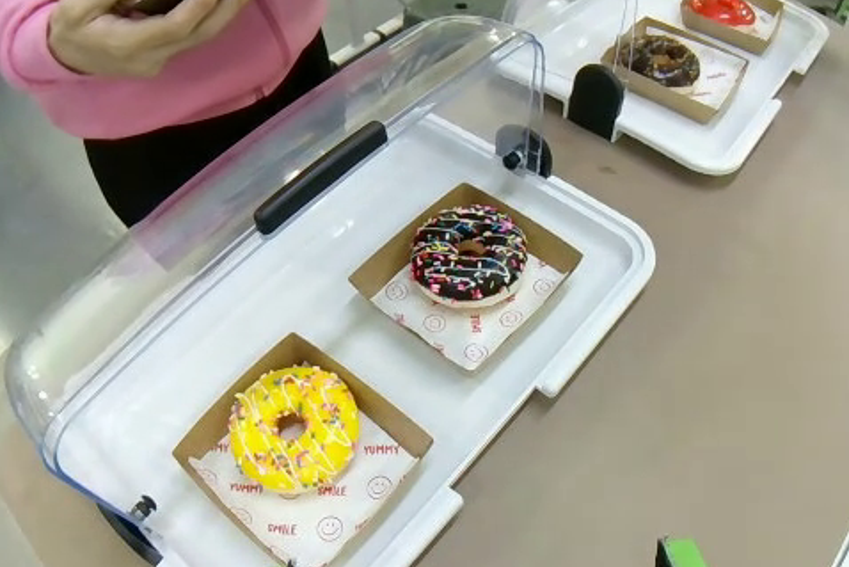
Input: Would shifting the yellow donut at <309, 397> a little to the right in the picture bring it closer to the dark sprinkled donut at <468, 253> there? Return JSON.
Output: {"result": "yes"}
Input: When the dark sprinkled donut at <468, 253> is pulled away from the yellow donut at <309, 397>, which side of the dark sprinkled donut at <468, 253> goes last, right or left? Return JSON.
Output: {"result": "left"}
